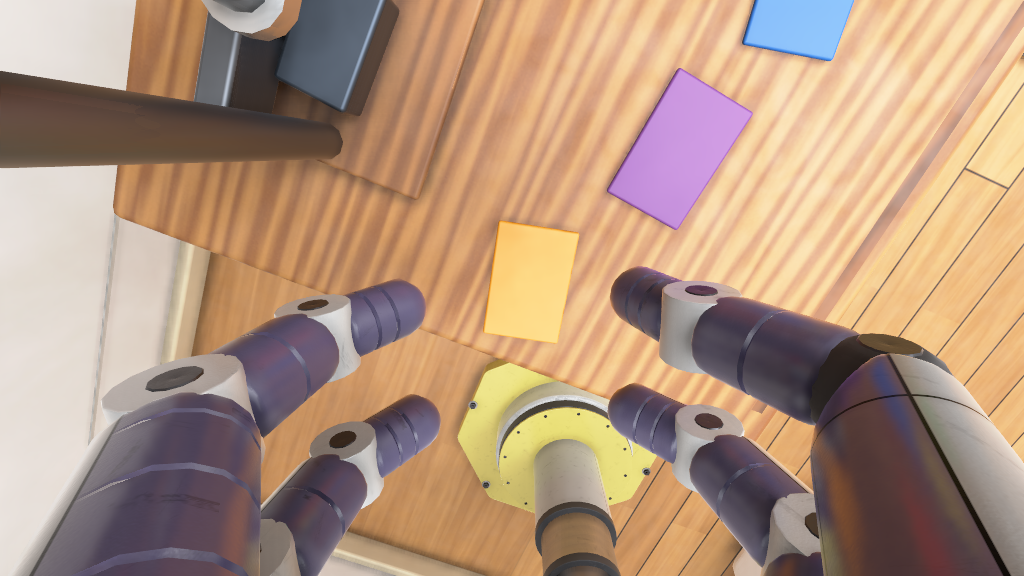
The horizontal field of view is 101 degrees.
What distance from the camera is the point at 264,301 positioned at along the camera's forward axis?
3.847 ft

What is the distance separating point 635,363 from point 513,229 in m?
0.147

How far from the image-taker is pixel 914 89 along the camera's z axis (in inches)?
11.07

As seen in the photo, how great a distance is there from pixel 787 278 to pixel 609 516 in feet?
2.501

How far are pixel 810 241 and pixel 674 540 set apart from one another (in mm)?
1414

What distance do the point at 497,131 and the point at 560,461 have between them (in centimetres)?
90.4

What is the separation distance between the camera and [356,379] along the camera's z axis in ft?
4.066

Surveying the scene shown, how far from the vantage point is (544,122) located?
0.958ft

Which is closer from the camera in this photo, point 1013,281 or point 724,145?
point 724,145

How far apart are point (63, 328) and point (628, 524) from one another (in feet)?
4.988

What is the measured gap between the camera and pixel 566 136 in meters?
0.294

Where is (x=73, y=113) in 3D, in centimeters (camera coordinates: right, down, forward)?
(-11.8, -4.7, 11.5)

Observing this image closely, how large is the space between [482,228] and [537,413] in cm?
84.9

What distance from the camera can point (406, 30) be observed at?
266mm

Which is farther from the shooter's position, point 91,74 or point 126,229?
point 126,229

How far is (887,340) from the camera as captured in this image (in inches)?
4.13

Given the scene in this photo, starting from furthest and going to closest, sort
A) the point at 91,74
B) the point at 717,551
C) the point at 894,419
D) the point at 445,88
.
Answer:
the point at 717,551, the point at 91,74, the point at 445,88, the point at 894,419

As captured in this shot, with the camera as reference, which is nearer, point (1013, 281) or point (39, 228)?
point (39, 228)

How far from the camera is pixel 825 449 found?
0.082 m

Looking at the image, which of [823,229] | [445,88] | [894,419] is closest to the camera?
[894,419]

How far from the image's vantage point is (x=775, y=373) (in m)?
0.116

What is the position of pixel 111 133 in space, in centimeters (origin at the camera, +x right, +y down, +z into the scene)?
(-11.8, -4.5, 12.6)

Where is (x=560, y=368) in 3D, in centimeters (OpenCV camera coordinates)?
(3.9, 6.6, 34.8)
